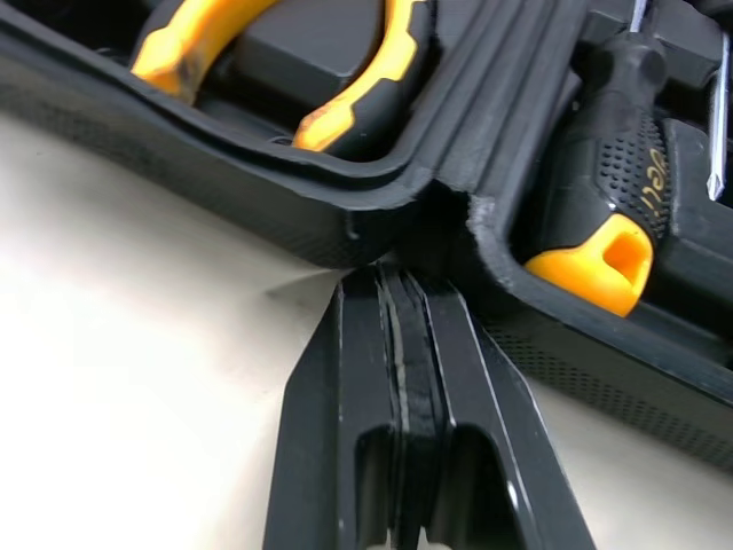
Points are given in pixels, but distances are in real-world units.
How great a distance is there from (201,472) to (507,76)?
0.096 meters

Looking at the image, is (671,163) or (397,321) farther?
(671,163)

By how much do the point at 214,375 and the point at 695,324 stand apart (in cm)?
9.9

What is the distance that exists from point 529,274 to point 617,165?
36mm

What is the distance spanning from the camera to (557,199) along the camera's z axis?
0.283 feet

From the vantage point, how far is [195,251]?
0.318 feet

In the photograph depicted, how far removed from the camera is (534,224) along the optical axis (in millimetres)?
86

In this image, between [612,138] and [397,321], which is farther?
[612,138]

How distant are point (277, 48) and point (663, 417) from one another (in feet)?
0.335

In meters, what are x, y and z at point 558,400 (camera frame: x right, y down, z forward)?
(0.042, 0.028, 0.098)

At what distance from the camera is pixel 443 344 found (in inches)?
2.46

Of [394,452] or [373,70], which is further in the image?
[373,70]

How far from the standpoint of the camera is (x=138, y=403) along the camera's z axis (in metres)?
0.082

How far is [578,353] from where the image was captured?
2.83 inches

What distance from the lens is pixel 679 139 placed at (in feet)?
0.328

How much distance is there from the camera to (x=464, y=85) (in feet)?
0.284

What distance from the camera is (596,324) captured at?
0.067 m

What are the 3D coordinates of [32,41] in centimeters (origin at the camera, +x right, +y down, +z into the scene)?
(-5.2, -3.6, 7.0)

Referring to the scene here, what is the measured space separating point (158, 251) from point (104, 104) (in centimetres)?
3.4

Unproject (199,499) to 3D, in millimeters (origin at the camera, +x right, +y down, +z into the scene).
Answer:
(-29, 39, 76)

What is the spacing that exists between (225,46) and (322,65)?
2.2 cm
